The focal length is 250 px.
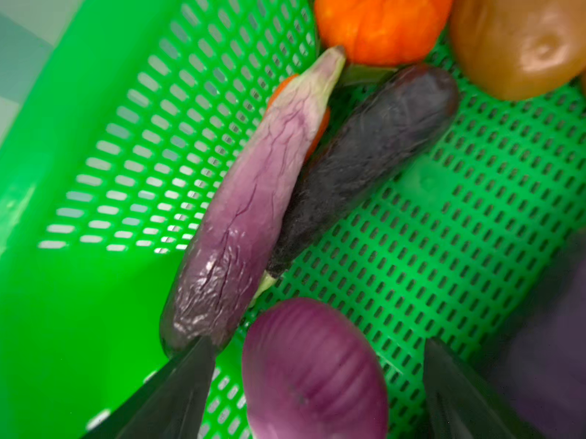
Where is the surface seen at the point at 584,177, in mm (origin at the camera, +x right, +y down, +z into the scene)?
(159, -21, 118)

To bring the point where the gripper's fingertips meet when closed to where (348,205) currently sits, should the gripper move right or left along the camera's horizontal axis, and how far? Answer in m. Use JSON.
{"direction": "right", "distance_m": 0.021}

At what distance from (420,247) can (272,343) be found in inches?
3.82

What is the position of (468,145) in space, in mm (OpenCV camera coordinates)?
(104, -41, 134)

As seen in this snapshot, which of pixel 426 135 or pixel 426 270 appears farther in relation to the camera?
pixel 426 270

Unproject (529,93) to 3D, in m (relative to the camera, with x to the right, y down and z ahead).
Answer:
(0.114, -0.057, 0.106)

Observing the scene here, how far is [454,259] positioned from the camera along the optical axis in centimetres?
13.3

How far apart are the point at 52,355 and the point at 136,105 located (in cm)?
9.9

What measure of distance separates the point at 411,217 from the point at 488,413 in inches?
3.84

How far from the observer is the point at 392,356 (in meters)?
0.140

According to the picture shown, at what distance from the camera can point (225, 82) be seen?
0.401ft

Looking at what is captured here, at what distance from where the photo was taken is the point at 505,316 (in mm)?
124

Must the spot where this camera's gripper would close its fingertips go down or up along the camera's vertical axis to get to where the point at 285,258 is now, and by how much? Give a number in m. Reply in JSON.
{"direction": "up", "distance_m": 0.029}

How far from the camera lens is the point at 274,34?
4.82 inches

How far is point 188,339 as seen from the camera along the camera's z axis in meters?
0.117

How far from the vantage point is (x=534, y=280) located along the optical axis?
0.122m

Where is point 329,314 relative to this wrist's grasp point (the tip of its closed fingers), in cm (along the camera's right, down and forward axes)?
(0.8, -1.0, 1.2)

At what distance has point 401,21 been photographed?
4.00 inches

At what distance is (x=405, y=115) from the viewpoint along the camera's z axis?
0.110 meters

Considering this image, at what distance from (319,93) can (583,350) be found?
0.480ft

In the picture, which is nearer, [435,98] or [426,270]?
[435,98]

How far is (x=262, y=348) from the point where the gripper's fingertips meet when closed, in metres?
0.022

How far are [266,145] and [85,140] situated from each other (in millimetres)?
67

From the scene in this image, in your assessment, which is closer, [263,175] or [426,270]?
[263,175]
